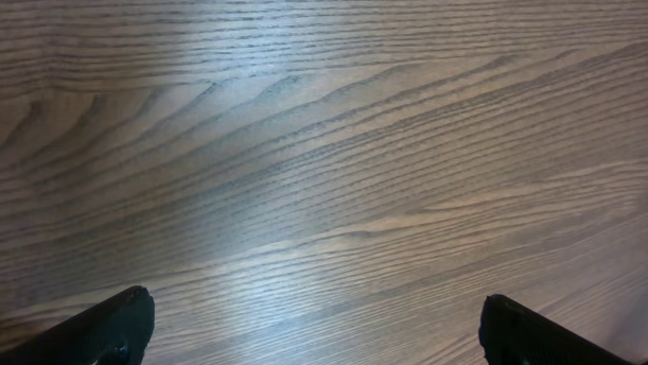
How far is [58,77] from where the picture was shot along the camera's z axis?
0.18 meters

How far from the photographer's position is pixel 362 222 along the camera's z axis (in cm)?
28.1

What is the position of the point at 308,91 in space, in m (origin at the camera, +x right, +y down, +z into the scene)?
(-0.011, -0.062, 0.235)

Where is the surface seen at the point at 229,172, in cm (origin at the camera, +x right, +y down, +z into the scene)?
(-6.4, -0.7, 23.2)

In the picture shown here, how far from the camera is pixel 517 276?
373 mm

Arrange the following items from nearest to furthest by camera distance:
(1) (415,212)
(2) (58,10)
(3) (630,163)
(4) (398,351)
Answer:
(2) (58,10) < (1) (415,212) < (4) (398,351) < (3) (630,163)

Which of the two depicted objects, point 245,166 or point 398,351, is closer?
point 245,166

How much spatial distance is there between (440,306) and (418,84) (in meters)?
0.22

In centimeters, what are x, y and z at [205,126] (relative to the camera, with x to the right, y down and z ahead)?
(-7.6, -3.5, 21.8)

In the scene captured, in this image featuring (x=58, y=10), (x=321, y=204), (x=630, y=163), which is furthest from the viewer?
(x=630, y=163)

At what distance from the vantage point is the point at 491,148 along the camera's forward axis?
0.31 meters

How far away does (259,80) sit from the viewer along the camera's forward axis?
222mm

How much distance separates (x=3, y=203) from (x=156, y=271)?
93 mm

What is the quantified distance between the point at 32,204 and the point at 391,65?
9.68 inches

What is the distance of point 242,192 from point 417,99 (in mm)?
149

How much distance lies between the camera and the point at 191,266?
0.792ft

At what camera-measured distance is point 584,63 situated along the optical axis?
1.040 feet

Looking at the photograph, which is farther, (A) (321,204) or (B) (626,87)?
(B) (626,87)

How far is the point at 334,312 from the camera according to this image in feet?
0.98

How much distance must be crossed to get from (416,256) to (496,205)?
9.5cm

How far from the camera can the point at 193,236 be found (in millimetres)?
236

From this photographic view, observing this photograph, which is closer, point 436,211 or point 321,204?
point 321,204
